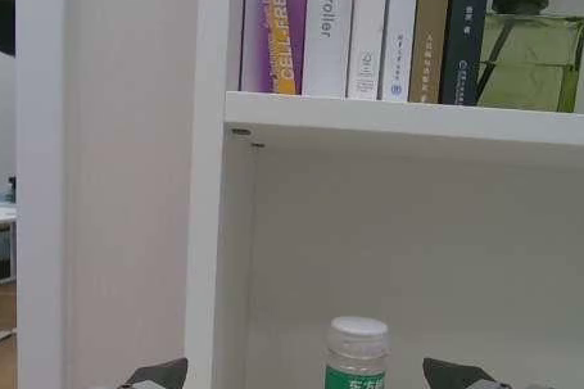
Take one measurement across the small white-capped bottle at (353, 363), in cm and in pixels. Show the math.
Physical span: about 3.9 cm
Edge pixels: (326, 361), (385, 367)
Span in pixels = sqrt((385 - 326)^2 + (367 - 361)^2) = 59 px
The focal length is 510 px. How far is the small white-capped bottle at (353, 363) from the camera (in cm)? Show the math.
Distance = focal length * physical span / span in pixels = 510 * 3.9 / 59 = 33.7 cm
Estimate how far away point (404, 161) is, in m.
0.53
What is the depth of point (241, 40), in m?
0.34
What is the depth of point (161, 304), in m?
0.57
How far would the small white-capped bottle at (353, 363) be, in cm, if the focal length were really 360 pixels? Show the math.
Distance = focal length * physical span / span in pixels = 360 * 3.9 / 59 = 23.8 cm
